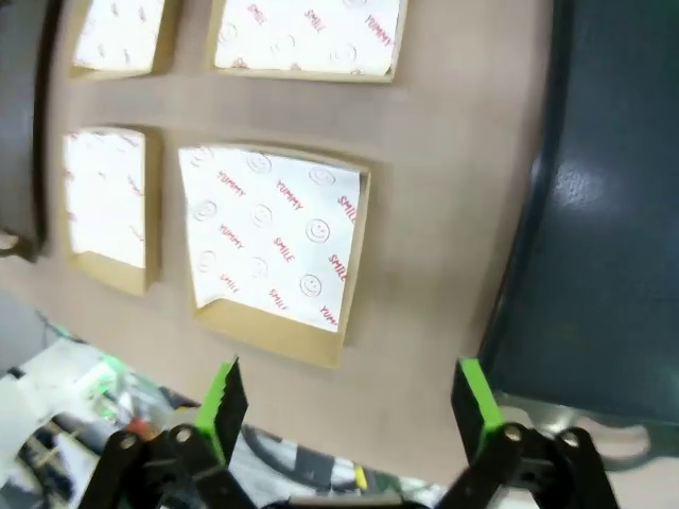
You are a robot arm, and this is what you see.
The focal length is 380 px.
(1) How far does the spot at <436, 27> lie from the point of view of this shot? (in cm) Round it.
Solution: That's 21 cm.
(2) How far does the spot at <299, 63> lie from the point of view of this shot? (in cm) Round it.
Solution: That's 24 cm.
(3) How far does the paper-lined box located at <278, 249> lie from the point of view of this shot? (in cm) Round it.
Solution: That's 29 cm.
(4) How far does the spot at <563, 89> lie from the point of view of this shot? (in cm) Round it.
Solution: That's 19 cm.
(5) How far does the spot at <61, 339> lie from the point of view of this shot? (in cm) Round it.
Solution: That's 60 cm.
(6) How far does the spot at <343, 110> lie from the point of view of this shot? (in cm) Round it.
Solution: That's 24 cm.
